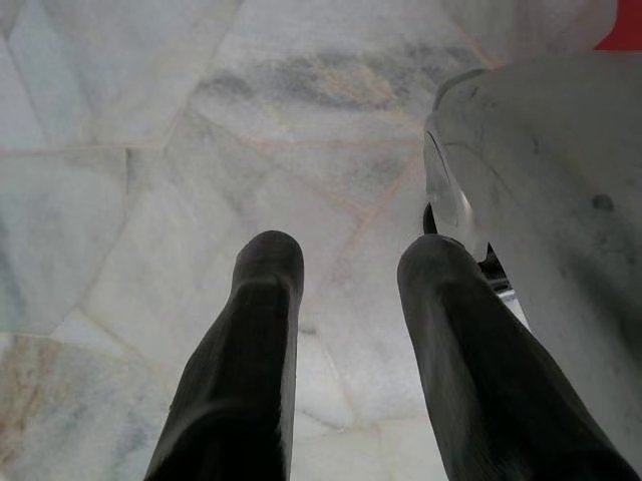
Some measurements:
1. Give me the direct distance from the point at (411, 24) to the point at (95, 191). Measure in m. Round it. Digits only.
0.53
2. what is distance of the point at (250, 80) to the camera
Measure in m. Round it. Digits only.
0.56
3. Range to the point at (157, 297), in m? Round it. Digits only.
0.63
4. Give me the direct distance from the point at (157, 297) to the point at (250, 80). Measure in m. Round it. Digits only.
0.36
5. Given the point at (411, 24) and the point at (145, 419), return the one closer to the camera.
point at (411, 24)
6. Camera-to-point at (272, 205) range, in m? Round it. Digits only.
0.58
